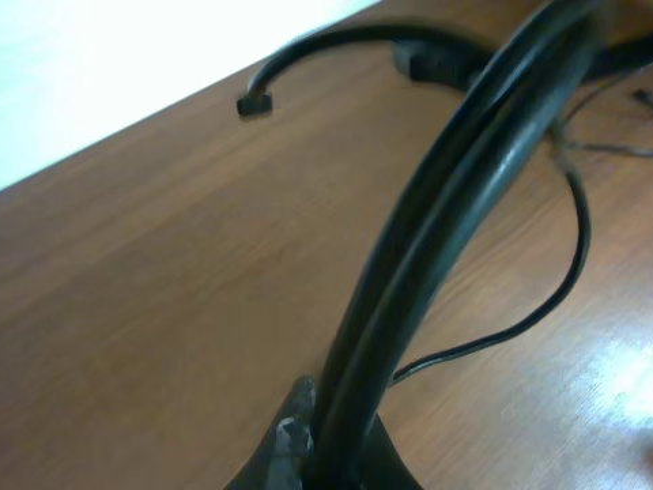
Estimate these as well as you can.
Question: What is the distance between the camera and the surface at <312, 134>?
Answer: 57.8cm.

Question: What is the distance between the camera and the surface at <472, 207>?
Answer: 6.9cm.

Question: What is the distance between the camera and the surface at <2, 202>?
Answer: 50.7cm.

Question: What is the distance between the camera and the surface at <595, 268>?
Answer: 50.7cm.

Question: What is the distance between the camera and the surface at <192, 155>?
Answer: 55.2cm.

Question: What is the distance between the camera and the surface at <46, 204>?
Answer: 50.9cm.

